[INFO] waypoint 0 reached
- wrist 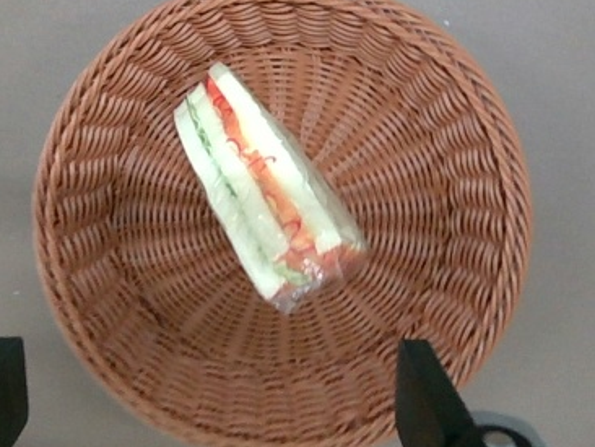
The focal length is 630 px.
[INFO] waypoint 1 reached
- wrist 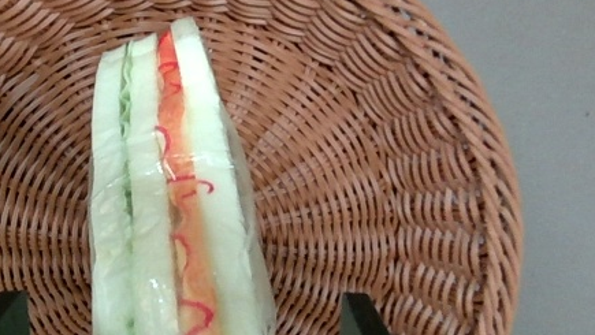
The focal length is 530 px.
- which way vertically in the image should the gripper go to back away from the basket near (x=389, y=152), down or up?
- down
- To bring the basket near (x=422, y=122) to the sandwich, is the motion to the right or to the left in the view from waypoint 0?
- left
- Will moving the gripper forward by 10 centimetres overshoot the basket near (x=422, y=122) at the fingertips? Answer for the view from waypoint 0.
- no
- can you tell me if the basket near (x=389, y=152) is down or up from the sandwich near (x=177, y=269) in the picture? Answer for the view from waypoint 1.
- up
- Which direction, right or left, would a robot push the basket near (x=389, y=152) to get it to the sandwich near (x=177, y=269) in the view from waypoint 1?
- left
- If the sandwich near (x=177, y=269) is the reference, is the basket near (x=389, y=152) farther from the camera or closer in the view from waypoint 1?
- farther
